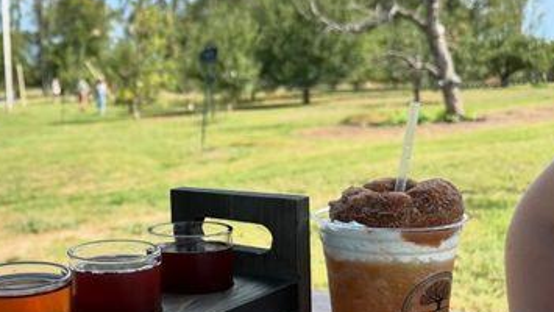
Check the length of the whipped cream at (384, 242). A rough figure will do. about 9 cm
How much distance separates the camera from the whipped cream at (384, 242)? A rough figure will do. about 78 cm
